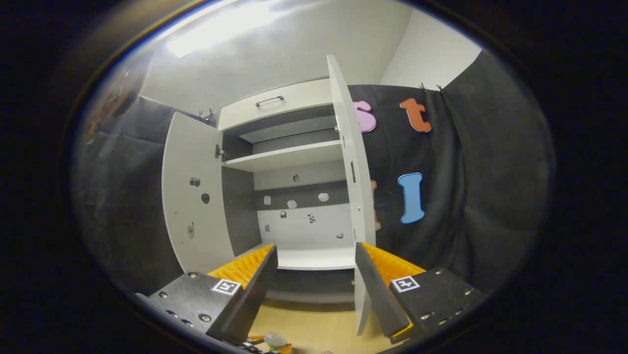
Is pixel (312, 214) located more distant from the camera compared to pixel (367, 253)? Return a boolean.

True

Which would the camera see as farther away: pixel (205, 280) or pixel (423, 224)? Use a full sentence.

Between pixel (205, 280) and pixel (423, 224), the more distant from the lens is pixel (423, 224).

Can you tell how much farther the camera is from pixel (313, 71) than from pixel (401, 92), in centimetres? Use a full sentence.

The additional distance from the camera to pixel (313, 71), beyond pixel (401, 92), is 79 cm.

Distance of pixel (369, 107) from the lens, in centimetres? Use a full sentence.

The estimated depth of pixel (369, 107) from the camera is 80 cm.

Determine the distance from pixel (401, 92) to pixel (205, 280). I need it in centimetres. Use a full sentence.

The real-world distance between pixel (401, 92) and pixel (205, 280) is approximately 120 cm.

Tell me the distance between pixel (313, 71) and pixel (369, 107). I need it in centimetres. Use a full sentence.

As the crow flies, pixel (313, 71) to pixel (369, 107) is 137 cm.

